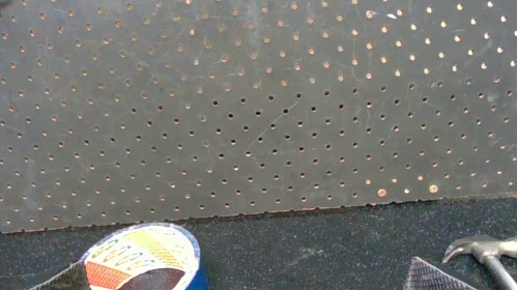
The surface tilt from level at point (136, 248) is 86 deg.
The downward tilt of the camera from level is 29 deg.
